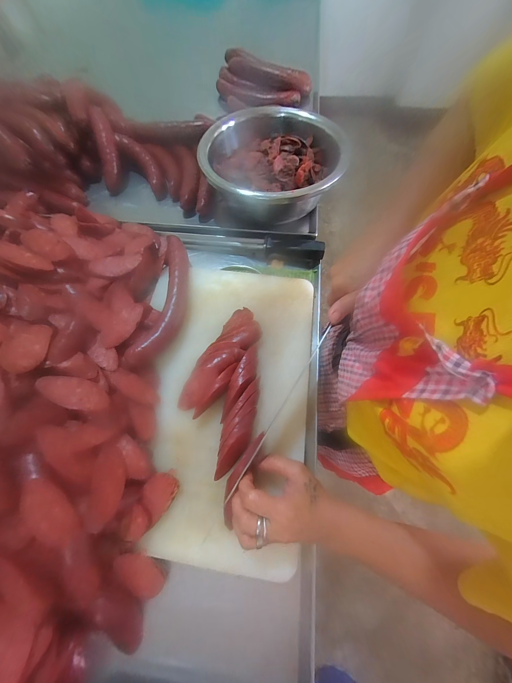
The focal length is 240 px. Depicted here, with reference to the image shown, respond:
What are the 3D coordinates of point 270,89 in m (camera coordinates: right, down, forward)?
(0.045, -0.793, 0.751)

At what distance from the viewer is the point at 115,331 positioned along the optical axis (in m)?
0.379

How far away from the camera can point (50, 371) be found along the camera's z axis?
0.310 metres

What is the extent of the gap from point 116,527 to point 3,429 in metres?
0.170

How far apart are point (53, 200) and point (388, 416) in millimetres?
749

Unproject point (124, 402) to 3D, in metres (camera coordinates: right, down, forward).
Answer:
(-0.188, 0.087, 0.341)

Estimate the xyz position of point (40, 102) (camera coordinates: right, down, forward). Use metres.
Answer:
(-0.476, -0.527, 0.525)

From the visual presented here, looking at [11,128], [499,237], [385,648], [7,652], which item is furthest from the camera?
[385,648]

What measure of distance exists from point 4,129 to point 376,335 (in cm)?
76.2

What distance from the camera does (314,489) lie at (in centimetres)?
27.5

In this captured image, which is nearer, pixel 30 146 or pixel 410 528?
pixel 410 528

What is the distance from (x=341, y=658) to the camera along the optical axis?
0.837 m

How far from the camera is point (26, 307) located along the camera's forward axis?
13.76 inches

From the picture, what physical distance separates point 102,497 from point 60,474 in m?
0.052

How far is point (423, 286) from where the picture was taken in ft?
0.658

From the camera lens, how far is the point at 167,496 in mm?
309

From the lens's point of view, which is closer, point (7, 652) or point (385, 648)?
point (7, 652)

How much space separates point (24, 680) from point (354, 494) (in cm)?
66.3

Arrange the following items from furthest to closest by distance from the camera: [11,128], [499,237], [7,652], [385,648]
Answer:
1. [385,648]
2. [11,128]
3. [7,652]
4. [499,237]

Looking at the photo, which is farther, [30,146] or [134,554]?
[30,146]

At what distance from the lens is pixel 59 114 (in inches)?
21.17

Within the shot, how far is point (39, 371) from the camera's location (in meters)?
0.304

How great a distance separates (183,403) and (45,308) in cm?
25.3
